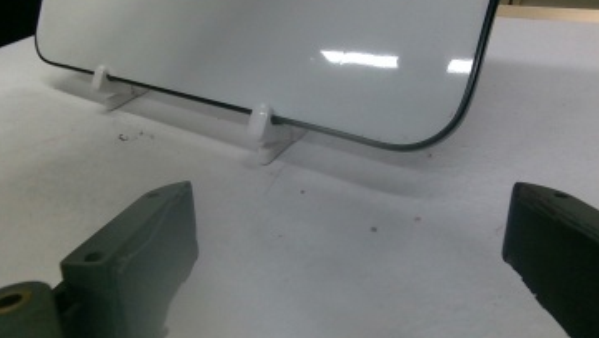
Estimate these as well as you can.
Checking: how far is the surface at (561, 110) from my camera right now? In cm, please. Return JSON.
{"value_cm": 22.1}
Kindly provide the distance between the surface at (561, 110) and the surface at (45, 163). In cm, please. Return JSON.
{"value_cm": 34.9}
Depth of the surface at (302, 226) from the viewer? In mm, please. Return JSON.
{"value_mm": 181}
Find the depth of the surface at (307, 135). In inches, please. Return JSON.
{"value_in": 9.4}
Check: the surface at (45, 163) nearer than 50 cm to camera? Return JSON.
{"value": true}
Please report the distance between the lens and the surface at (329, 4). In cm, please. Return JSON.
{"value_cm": 19.3}
